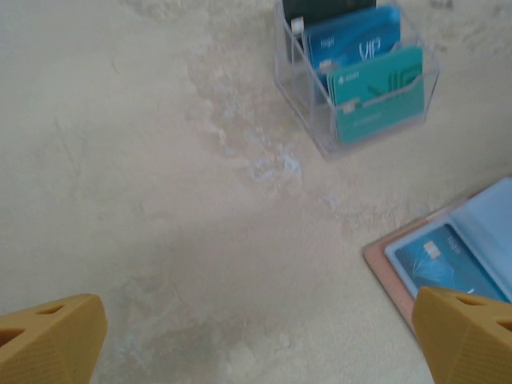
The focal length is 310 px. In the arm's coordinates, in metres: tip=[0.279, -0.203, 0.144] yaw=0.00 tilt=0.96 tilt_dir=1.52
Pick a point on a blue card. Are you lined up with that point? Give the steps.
Blue card: at (444, 264)
Spot straight below the gripper: (243, 333)
Gap right in the picture ≈ 0.138 m
Gap up in the picture ≈ 0.043 m
Picture right, in the arm's axes = (cos(yaw), sin(yaw)) = (cos(0.00), sin(0.00)) = (1.000, 0.000)
Picture up, in the arm's axes = (-sin(yaw), cos(yaw)) = (0.000, 1.000)
Move = gap right × picture right + gap up × picture up = 0.138 × (1.000, 0.000) + 0.043 × (0.000, 1.000) = (0.138, 0.043) m
New position = tip + move = (0.279, -0.203) + (0.138, 0.043) = (0.417, -0.160) m
Distance to move = √(0.138² + 0.043²) = 0.145 m
Lined up (within 0.02 m)? 0.145 ≥ 0.02, so no
